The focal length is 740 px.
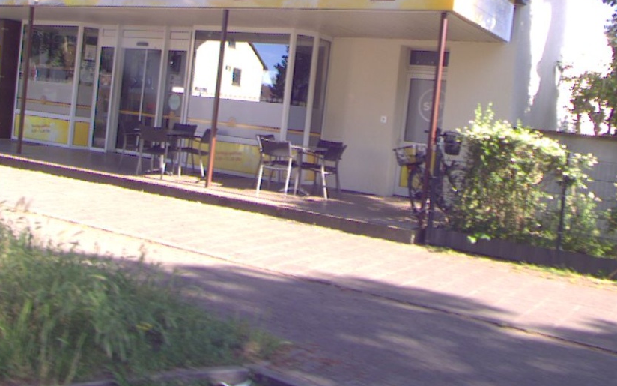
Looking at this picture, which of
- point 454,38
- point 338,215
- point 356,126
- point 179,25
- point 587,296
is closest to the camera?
point 587,296

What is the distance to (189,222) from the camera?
30.1ft

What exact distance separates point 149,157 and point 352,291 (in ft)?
29.9

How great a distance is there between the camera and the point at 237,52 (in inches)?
577

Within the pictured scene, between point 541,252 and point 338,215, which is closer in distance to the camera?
point 541,252

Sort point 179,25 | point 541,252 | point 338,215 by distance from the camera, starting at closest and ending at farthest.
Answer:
point 541,252, point 338,215, point 179,25

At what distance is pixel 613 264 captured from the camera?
8.03 meters

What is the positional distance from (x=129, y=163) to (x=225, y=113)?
2.50 metres

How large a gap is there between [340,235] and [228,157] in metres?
4.48

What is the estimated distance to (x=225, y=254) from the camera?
7599 mm

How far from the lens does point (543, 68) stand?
12.8 meters

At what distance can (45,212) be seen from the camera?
9.02 meters

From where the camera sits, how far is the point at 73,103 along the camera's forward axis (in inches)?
604

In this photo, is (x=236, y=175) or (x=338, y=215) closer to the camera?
(x=338, y=215)

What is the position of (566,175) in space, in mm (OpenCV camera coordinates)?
(2859, -192, 8175)

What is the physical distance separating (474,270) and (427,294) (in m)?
1.54

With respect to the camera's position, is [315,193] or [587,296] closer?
[587,296]

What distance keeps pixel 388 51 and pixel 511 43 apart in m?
2.13

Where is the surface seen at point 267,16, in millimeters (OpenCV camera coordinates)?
(-629, -2606, 11246)

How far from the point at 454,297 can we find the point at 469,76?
229 inches

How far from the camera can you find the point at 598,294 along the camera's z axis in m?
7.45

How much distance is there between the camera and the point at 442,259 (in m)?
8.52

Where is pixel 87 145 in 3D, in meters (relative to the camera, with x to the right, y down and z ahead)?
(-4.65, -0.95, 15.56)
